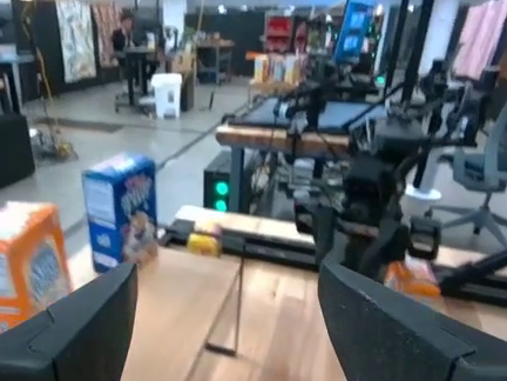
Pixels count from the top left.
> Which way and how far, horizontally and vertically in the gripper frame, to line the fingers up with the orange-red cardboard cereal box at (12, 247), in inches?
left 5.4, down 2.1
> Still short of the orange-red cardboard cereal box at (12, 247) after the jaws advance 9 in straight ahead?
No.
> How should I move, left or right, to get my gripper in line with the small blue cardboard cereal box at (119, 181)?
left
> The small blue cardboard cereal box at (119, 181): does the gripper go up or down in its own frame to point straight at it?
down
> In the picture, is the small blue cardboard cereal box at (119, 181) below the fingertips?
No.
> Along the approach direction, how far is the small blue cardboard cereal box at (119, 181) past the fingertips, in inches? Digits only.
10.5
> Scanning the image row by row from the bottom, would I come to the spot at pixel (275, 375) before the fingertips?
Yes.
